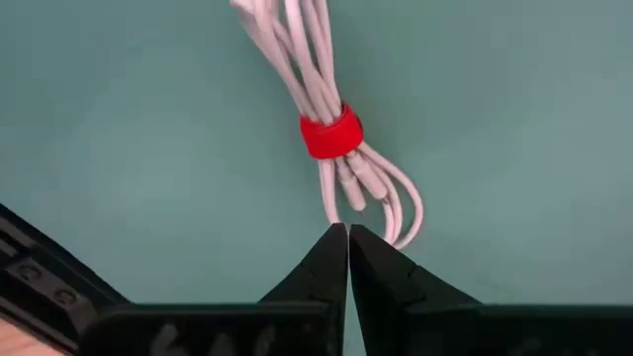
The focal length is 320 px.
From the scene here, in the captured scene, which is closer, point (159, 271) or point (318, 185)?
point (318, 185)

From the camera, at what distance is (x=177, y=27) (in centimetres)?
11.2

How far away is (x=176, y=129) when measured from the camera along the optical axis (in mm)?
134

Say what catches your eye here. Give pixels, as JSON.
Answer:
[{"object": "white-pinkish cable", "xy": [318, 91]}]

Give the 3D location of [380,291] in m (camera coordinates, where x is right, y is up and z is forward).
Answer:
(0.013, -0.024, 0.070)

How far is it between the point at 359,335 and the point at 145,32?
21.2cm

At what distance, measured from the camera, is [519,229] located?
6.34 inches

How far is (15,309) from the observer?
192mm

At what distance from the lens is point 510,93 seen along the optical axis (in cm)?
12.2

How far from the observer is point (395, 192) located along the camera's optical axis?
5.53 inches

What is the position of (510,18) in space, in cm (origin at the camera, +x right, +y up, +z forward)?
(6.5, 5.5, 10.7)

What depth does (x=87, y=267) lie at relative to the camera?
0.610 ft

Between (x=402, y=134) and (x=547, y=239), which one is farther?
(x=547, y=239)

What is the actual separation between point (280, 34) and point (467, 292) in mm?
176

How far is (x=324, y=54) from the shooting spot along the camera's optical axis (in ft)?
0.342

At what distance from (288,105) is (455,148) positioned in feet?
0.239

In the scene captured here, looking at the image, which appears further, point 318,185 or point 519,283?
point 519,283

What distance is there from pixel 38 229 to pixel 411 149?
19.8 cm
